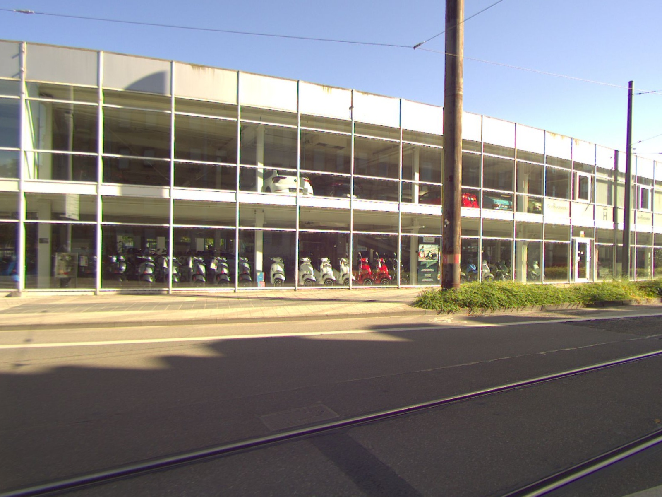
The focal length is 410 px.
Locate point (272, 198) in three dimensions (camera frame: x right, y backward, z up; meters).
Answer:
(-2.01, -13.94, 1.64)

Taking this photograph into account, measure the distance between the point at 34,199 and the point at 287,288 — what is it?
334 inches

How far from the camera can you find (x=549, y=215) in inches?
763

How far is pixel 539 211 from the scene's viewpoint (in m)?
19.0

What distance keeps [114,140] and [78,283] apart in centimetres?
917

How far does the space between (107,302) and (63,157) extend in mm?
13643

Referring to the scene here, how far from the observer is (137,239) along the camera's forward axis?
50.4 meters

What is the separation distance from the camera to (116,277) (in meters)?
13.0

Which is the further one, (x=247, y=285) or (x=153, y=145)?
(x=153, y=145)

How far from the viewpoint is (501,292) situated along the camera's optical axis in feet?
37.3

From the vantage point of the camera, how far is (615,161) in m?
22.4

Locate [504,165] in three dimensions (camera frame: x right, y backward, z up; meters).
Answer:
(8.91, -20.70, 4.10)

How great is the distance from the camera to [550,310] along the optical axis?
1065cm

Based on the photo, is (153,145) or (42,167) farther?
(153,145)

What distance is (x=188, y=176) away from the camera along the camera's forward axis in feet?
82.9

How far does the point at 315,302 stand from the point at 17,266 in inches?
349

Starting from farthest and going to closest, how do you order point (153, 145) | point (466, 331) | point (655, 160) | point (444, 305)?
point (655, 160) → point (153, 145) → point (444, 305) → point (466, 331)

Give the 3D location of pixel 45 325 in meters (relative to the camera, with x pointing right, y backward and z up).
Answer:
(-5.54, -8.06, -1.45)

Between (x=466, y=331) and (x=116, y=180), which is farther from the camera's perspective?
(x=116, y=180)

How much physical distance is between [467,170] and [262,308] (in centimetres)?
1715

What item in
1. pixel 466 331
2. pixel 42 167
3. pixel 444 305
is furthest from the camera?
pixel 42 167

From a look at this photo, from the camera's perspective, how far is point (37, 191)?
12857 mm

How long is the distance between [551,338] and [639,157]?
23.2 meters
